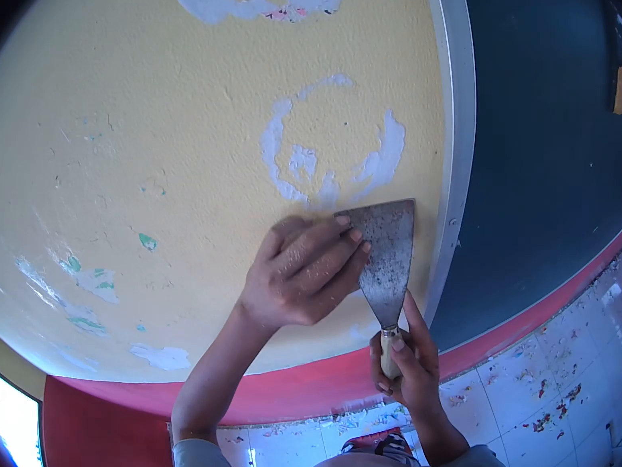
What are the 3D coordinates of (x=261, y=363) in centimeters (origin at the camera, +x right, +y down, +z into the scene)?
(-10.2, 25.4, 43.2)

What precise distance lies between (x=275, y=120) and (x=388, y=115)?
0.256 ft

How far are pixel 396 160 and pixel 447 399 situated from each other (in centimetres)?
175.6

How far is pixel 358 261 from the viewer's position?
193 mm

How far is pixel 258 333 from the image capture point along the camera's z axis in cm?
22.6

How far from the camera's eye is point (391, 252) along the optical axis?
21.3cm

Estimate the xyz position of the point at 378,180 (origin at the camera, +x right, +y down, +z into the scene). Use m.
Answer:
(0.053, -0.043, 0.189)

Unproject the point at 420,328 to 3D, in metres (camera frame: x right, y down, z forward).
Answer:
(0.107, 0.093, 0.213)

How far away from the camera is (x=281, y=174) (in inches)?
6.88

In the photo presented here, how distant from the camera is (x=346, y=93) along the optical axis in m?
0.141

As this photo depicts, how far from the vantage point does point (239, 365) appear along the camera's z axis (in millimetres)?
234

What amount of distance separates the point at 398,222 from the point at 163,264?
227mm

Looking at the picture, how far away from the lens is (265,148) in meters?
0.160

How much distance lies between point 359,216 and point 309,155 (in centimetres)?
6.9

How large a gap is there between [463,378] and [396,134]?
1.805 meters

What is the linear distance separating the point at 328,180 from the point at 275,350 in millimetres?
336

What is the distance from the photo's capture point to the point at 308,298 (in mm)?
172

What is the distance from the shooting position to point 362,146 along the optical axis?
0.169m
